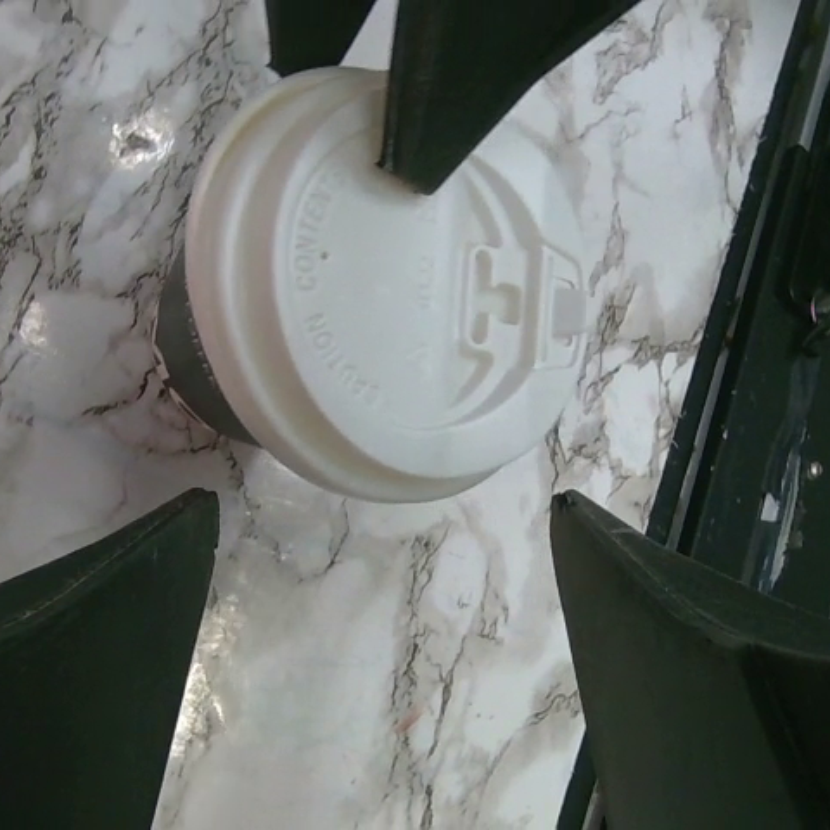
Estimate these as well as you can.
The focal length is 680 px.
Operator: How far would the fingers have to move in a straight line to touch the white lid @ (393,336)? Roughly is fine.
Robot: 4 cm
